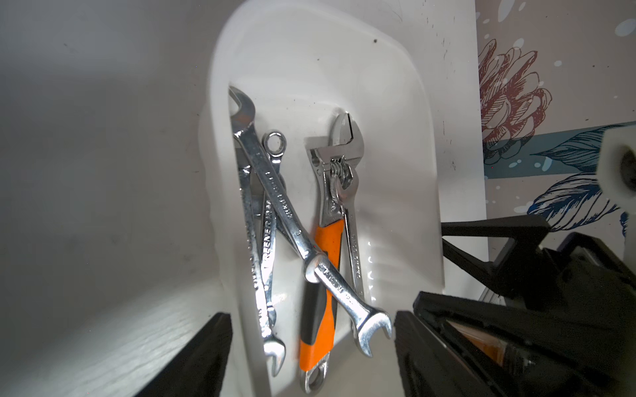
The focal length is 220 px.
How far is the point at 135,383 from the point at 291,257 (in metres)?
0.10

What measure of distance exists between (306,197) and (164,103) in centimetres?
10.5

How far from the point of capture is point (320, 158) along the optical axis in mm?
176

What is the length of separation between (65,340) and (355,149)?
197 mm

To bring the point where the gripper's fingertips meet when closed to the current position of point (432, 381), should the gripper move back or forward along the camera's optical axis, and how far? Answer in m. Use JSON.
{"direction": "back", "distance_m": 0.027}

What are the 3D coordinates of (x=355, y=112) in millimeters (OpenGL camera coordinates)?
(36, 66, -192)

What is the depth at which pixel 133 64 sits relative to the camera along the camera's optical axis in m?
0.11

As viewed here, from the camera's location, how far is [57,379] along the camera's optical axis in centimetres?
9.3

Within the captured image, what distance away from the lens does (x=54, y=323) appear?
0.298 feet

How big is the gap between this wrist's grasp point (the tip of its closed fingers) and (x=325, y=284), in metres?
0.07

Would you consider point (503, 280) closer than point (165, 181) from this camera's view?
No

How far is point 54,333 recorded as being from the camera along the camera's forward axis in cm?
9.1

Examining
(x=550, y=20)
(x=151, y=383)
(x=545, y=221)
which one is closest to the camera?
(x=151, y=383)

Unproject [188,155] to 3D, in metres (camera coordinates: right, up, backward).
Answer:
(-0.067, 0.020, -0.120)

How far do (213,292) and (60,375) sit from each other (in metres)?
0.06

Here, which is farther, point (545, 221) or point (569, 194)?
point (569, 194)

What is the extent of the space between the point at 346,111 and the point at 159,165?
0.14 meters

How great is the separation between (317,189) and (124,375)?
0.15m

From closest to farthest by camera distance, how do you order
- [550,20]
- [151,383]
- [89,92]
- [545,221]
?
[151,383]
[89,92]
[545,221]
[550,20]

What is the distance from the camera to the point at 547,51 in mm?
474

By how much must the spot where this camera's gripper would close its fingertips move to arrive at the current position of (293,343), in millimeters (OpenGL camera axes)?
(-16, -56, -74)

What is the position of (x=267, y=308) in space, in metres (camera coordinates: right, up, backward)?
(-0.030, -0.070, -0.145)

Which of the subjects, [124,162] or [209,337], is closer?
[209,337]

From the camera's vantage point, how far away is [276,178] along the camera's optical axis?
14.3 centimetres

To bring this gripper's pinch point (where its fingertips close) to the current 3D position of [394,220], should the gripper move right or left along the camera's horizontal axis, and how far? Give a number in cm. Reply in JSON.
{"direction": "right", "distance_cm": 6.9}

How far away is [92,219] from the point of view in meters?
0.10

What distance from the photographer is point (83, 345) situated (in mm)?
98
